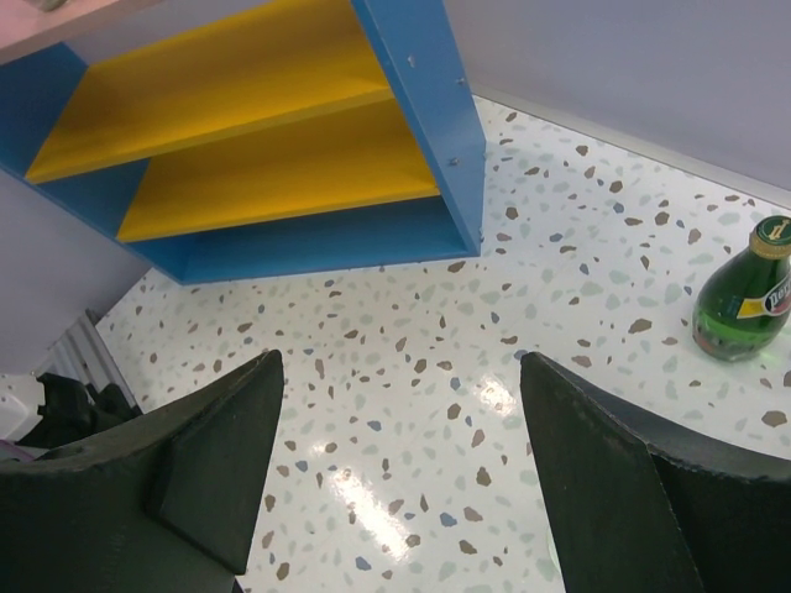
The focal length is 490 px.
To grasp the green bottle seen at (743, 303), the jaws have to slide right.
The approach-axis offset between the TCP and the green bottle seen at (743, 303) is 16 cm.
